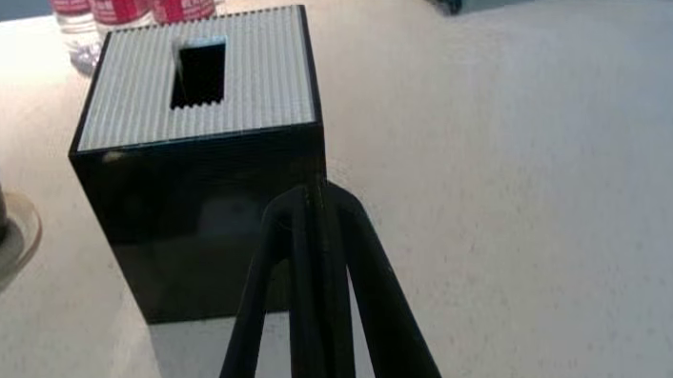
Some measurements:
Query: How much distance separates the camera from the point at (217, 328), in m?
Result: Looks like 0.397 m.
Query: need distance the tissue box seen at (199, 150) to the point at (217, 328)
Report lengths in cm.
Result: 14.9 cm or so.
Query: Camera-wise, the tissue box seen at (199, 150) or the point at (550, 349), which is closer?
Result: the tissue box seen at (199, 150)
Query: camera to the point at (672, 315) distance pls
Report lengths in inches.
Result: It's 15.8 in away.
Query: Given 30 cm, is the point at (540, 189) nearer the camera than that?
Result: nope
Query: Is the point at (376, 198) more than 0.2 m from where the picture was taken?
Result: yep
